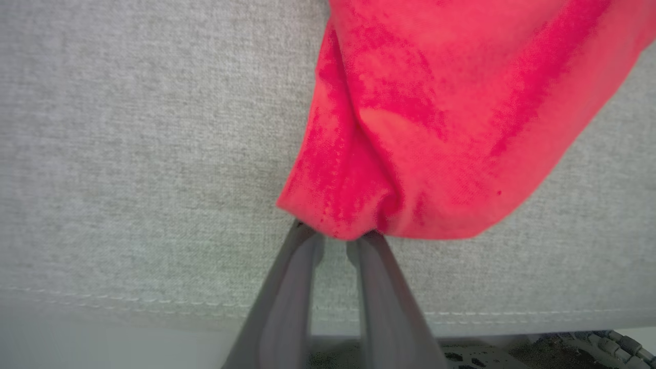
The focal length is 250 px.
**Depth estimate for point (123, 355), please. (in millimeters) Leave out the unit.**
98

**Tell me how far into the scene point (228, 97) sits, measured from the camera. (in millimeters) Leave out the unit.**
90

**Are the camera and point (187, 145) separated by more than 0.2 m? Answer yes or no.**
No

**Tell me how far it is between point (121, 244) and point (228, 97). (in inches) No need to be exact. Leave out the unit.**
3

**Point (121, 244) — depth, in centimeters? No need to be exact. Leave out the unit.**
9

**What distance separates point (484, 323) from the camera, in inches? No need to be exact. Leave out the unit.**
4

